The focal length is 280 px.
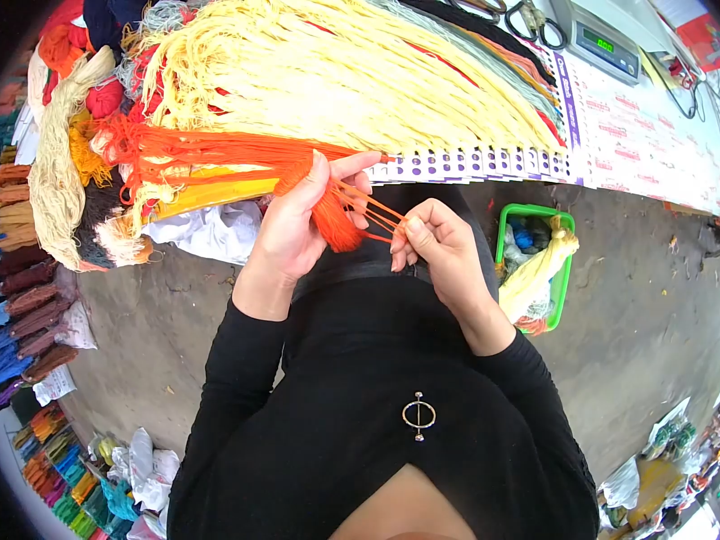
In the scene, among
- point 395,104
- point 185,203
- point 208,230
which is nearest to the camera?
point 395,104

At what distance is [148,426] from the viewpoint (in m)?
1.558

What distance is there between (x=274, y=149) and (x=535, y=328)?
3.345 feet

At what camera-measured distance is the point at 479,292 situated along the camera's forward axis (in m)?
0.250

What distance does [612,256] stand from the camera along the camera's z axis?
0.915 metres

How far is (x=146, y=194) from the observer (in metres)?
0.370

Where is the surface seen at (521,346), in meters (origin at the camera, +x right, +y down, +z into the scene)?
(0.198, 0.094, 0.290)

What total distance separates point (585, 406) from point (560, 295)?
103.8cm

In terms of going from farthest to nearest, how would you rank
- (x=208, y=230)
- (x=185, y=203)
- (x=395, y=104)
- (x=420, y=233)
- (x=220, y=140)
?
(x=208, y=230) → (x=185, y=203) → (x=220, y=140) → (x=395, y=104) → (x=420, y=233)

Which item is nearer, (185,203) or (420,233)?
(420,233)

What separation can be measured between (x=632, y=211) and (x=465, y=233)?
142.9 centimetres

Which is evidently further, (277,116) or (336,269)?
(336,269)

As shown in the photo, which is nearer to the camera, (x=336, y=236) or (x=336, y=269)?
(x=336, y=236)

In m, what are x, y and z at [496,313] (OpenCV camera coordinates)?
(0.143, 0.046, 0.262)

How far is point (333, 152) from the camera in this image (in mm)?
318

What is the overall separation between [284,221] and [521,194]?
98.0 centimetres

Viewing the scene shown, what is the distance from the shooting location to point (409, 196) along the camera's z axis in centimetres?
56.8

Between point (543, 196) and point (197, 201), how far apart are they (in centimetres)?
111.7

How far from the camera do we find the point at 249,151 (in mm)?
340

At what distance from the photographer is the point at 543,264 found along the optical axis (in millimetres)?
766

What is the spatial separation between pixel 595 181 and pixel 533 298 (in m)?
0.622

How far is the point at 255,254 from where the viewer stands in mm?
231

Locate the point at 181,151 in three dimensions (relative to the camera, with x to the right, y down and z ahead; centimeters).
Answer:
(-28.1, -18.7, 33.7)
